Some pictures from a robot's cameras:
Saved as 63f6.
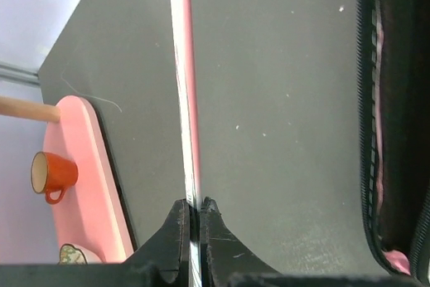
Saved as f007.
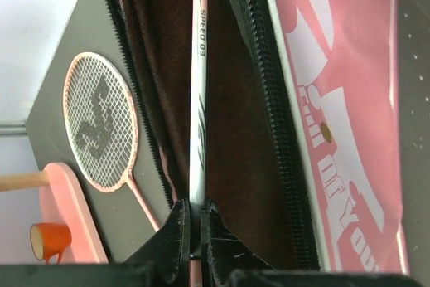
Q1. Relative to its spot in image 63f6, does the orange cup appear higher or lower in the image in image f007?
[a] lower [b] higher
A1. [a]

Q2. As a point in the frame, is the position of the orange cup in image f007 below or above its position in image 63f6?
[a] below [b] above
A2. [a]

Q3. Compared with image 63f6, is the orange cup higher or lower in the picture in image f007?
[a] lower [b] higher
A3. [a]

